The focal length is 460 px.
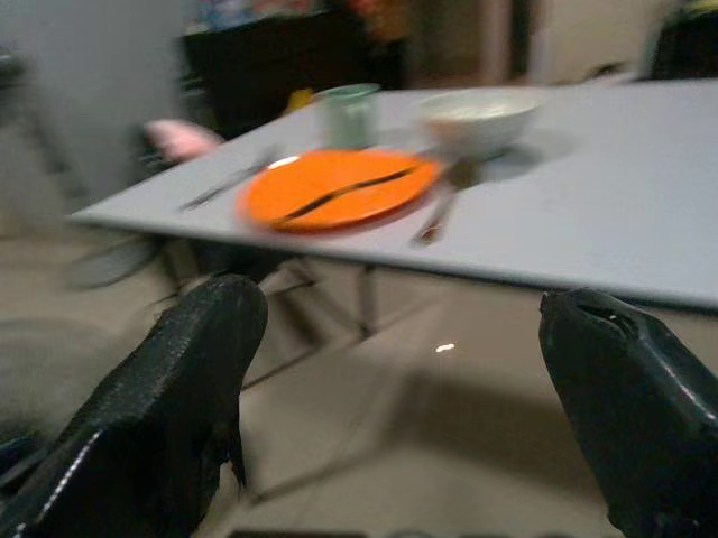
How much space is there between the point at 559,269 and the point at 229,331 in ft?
1.118

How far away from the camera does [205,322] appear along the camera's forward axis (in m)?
0.074

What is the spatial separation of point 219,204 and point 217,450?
522 mm

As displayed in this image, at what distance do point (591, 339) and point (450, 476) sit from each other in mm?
919

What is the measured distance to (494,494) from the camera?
854mm

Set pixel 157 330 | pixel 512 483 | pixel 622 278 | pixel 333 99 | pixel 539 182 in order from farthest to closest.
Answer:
pixel 512 483 → pixel 333 99 → pixel 539 182 → pixel 622 278 → pixel 157 330

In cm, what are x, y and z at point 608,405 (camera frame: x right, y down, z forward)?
(4.1, 2.2, 7.5)

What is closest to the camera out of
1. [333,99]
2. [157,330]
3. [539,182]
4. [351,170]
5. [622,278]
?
[157,330]

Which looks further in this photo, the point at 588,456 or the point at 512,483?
the point at 512,483

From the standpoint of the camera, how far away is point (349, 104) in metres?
0.626

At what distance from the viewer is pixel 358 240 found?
0.448 metres

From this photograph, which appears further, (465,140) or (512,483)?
(512,483)

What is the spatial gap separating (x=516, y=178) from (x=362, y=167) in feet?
0.600

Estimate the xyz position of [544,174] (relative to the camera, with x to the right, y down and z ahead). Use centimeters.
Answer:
(21.0, -11.2, 52.3)

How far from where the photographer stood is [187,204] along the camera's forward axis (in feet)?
1.906

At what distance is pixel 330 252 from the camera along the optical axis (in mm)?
430

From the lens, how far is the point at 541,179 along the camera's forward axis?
0.513 meters

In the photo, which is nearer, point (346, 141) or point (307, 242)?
point (307, 242)

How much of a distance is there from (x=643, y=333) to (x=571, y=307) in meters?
0.016

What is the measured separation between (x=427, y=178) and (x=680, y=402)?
457 mm

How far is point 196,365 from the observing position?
0.223ft

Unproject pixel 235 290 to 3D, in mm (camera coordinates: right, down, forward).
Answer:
(-25, 4, 88)

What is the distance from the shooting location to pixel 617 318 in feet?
0.252
